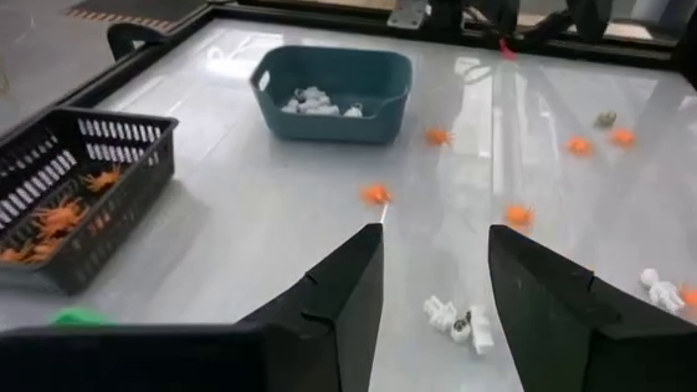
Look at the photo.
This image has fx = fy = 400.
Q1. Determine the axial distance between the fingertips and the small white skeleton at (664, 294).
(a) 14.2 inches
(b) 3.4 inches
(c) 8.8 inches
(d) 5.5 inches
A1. d

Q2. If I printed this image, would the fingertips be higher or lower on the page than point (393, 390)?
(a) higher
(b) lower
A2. a

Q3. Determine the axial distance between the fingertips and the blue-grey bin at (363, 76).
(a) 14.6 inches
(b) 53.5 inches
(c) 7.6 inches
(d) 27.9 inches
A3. a

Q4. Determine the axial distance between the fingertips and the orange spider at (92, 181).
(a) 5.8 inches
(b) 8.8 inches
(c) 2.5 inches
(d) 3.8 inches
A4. b

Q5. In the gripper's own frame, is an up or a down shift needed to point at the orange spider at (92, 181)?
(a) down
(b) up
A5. a

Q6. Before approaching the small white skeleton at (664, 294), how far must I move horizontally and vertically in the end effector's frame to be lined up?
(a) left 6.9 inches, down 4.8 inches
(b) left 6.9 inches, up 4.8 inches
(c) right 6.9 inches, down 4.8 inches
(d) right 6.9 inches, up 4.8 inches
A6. c

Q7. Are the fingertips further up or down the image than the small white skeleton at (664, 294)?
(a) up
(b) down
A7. a

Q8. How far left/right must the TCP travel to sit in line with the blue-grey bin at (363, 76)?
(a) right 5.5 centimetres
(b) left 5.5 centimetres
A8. b

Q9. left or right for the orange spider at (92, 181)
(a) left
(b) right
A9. a

